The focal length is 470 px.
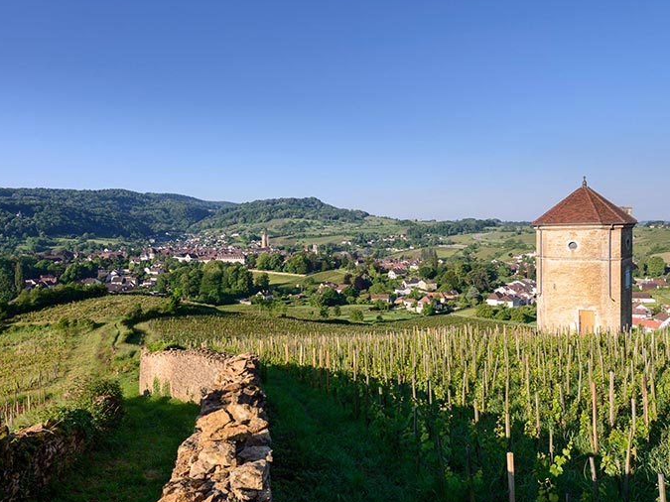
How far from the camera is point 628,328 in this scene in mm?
21205

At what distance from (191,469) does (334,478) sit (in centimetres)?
311

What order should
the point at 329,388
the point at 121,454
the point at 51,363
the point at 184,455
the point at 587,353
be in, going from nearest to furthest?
the point at 184,455
the point at 121,454
the point at 329,388
the point at 587,353
the point at 51,363

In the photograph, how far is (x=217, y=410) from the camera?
7.46 m

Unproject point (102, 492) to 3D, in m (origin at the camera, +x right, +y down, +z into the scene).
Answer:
(-4.24, 4.42, 8.53)

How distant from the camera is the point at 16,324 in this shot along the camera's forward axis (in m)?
46.0

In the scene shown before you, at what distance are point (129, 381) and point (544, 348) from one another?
57.7 feet

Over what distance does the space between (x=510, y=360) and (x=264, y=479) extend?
1244 centimetres

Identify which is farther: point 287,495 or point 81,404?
point 81,404

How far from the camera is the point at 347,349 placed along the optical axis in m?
18.8

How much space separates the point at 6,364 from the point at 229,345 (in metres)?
17.3

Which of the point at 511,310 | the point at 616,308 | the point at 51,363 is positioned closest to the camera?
the point at 616,308

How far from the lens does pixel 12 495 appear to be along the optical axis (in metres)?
7.26

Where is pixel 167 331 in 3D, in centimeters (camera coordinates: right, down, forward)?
(-1325, 641, 3693)

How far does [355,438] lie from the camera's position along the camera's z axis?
32.7 feet

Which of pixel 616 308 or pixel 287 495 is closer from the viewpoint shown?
pixel 287 495

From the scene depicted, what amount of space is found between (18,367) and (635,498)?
33.1 metres

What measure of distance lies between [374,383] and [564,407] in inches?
200

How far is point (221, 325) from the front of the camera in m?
43.0

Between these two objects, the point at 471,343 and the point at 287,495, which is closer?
the point at 287,495

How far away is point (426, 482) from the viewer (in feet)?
24.8

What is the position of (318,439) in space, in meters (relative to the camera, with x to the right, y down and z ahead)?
(-0.35, 3.85, 9.55)

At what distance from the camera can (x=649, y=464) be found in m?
7.40
